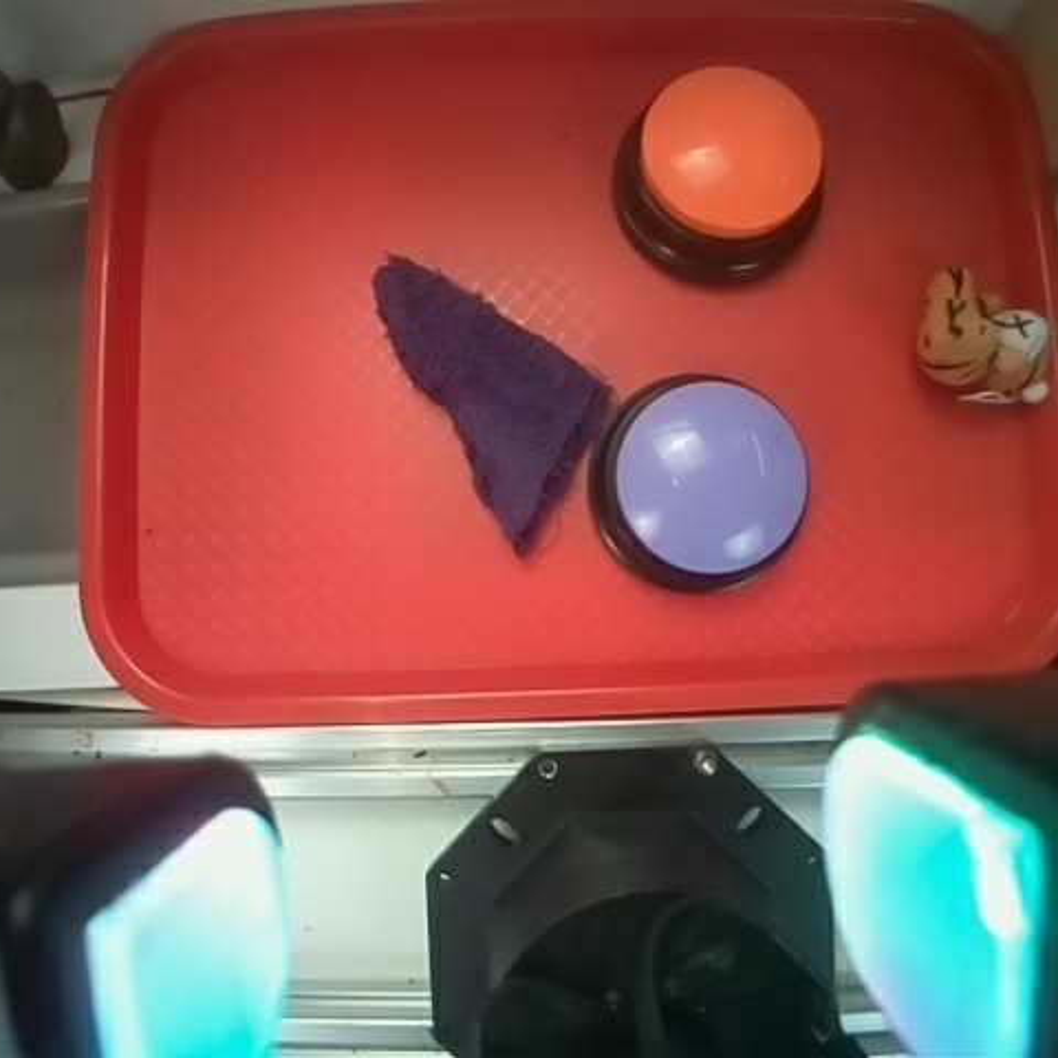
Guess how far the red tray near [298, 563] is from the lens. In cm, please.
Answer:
The red tray near [298, 563] sits about 29.4 cm away.
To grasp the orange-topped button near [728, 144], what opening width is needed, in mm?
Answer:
Maybe 69 mm.
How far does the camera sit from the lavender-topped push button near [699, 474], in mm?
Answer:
It's 271 mm away.
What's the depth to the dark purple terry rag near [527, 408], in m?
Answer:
It's 0.290 m away.
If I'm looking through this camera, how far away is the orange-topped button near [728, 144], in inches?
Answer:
Roughly 10.7 in from the viewpoint.
